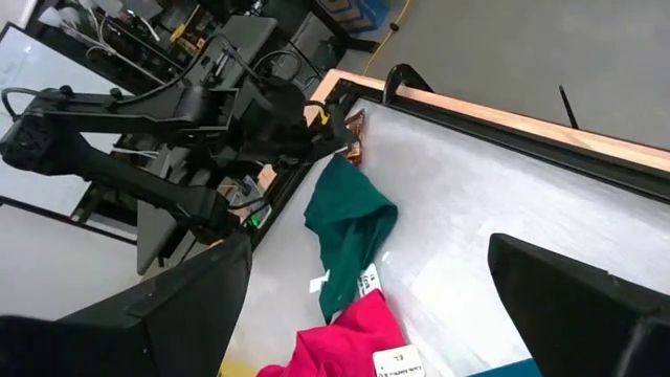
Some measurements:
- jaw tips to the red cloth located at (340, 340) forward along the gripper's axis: 22.6 centimeters
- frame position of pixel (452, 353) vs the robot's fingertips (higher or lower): lower
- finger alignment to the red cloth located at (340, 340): left 1.3 centimeters / down 26.2 centimeters
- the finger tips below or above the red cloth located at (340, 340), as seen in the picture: above
